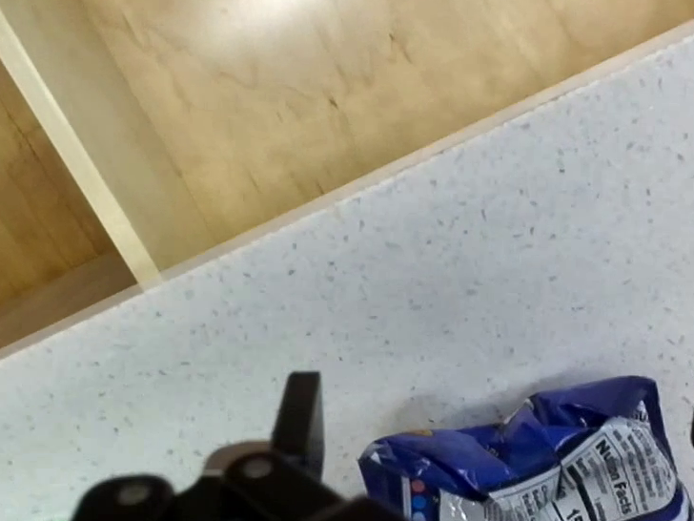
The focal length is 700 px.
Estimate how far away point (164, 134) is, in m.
0.413
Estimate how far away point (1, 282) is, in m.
1.254
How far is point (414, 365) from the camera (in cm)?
29.0
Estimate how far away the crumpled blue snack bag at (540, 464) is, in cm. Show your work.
Actual size ~ 11.5 cm
Edge pixels: (359, 470), (674, 461)
Apparent size = sqrt((674 - 359)**2 + (470 - 461)**2) = 315 px
Distance from the camera = focal length * actual size / apparent size = 700 * 11.5 / 315 = 25.6 cm
